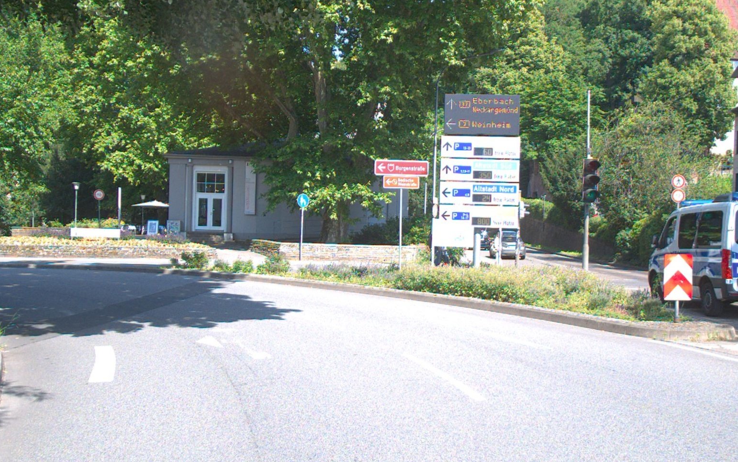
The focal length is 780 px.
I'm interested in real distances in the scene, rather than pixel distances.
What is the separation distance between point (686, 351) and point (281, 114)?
35.9 m

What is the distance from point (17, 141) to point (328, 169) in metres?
20.2

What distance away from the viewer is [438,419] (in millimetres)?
6647

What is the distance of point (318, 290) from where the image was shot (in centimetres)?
2100

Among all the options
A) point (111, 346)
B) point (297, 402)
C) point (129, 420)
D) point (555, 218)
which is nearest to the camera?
point (129, 420)

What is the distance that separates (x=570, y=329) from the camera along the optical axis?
13151mm

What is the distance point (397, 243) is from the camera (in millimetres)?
43040

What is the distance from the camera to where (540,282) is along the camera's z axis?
17.2 metres

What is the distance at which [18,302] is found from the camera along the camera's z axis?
1772 cm

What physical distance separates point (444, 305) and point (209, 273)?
10901 millimetres

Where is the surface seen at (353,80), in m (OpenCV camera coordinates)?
(-0.83, -7.62, 41.19)

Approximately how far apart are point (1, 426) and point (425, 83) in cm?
4182

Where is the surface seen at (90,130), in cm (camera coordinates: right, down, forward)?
(-2509, -863, 6959)

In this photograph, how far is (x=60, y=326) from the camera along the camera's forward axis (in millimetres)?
13189

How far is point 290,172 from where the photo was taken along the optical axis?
4168 centimetres

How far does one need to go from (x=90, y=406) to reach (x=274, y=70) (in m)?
33.4

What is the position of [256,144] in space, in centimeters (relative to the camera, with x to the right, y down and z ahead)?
(-665, -485, 4581)

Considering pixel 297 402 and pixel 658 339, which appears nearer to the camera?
pixel 297 402

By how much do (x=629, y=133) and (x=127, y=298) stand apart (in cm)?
3435

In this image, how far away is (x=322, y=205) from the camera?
41.6 m

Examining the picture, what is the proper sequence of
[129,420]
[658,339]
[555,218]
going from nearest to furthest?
[129,420], [658,339], [555,218]

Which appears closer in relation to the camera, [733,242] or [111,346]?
[111,346]

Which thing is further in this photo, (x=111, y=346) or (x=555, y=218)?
(x=555, y=218)
